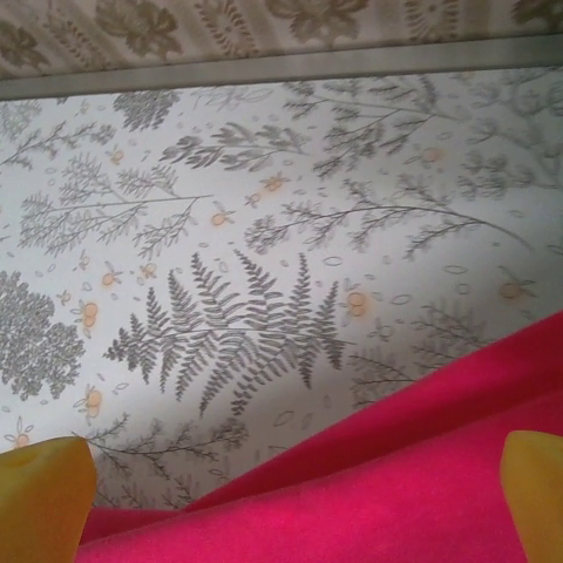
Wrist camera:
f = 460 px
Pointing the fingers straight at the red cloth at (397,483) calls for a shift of 3.6cm to the right and 6.0cm down.
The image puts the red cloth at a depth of 16.0cm.
